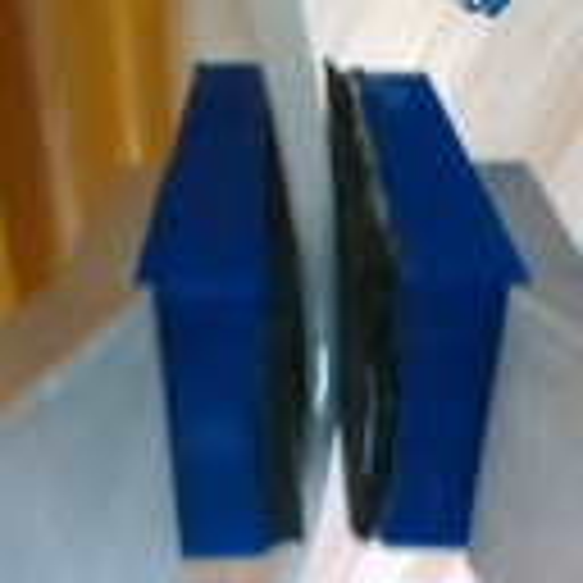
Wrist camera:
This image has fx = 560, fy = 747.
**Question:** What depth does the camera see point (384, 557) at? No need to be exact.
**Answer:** Approximately 40cm

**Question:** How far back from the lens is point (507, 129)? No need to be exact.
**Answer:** Approximately 32cm

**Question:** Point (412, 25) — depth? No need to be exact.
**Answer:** Approximately 29cm

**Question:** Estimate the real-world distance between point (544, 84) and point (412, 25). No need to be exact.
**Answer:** Approximately 9cm

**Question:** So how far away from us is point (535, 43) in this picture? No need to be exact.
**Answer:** Approximately 31cm

